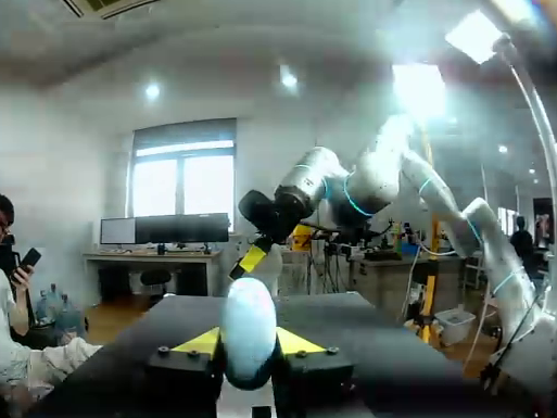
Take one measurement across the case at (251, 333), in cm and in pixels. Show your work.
Physical size ≈ 2.5 cm
Opposite edges: (220, 333), (276, 333)
Apparent size = 276 − 220 = 56 px
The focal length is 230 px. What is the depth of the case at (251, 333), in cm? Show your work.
Distance = focal length × physical size / apparent size = 230 × 2.5 / 56 = 10.3 cm
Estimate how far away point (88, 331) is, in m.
1.696
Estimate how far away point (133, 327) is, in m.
0.489
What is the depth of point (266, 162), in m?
2.777
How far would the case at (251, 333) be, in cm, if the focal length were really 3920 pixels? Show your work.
Distance = focal length × physical size / apparent size = 3920 × 2.5 / 56 = 175.0 cm
